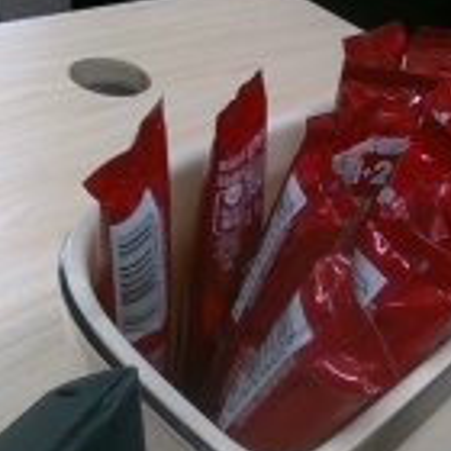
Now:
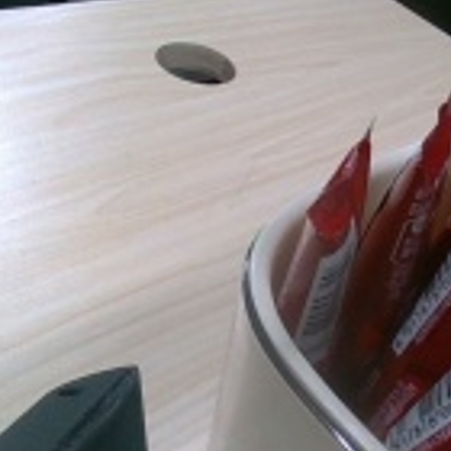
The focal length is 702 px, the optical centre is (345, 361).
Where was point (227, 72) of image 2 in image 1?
[142, 83]
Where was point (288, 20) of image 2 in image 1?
[204, 29]
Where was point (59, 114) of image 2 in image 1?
out of view
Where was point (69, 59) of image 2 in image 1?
out of view
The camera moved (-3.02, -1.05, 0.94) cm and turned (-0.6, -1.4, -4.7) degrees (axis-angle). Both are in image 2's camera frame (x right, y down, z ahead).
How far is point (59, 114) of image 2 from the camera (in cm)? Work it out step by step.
In image 1: out of view, so can't triangulate
Estimated depth ≈ 35.5 cm
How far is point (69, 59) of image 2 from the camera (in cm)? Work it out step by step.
In image 1: out of view, so can't triangulate
Estimated depth ≈ 38.9 cm
